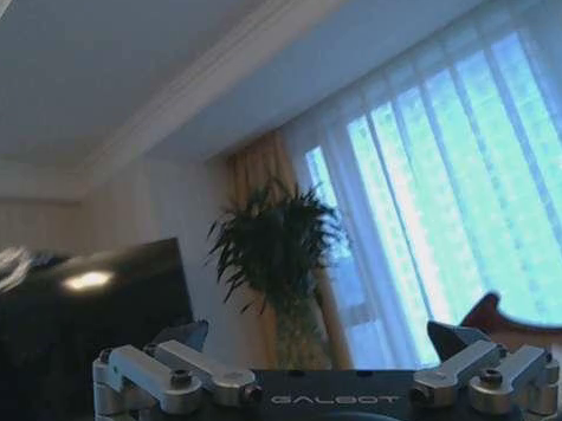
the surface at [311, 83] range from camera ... 104.7 in
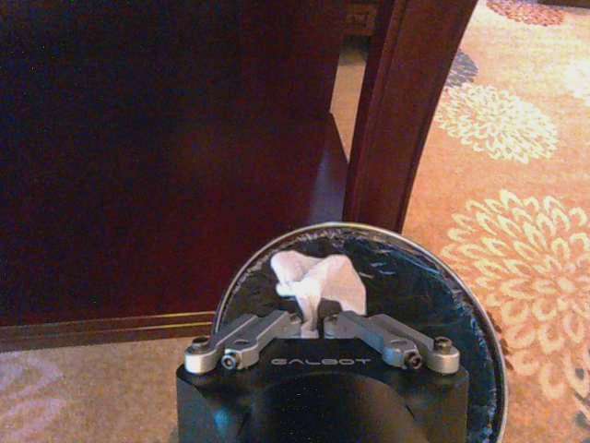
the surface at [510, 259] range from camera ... 25.3 in
